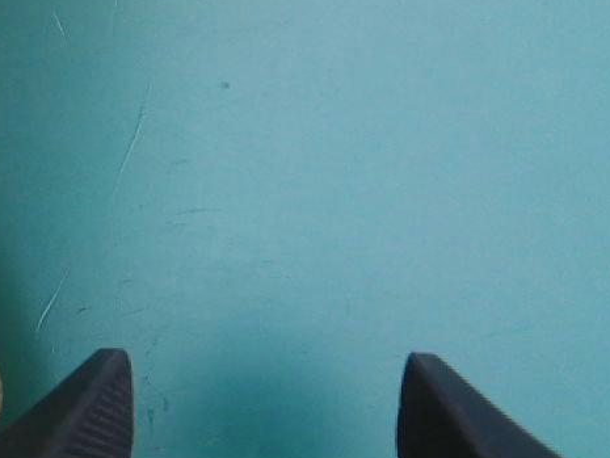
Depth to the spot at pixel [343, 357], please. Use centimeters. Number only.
24.2
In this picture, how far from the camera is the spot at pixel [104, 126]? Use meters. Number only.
0.255
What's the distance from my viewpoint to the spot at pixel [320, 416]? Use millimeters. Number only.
236
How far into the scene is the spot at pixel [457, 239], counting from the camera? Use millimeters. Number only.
259
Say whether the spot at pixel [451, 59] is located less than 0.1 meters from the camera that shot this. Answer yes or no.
No.
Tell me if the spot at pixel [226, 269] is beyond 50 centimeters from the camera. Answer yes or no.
No.
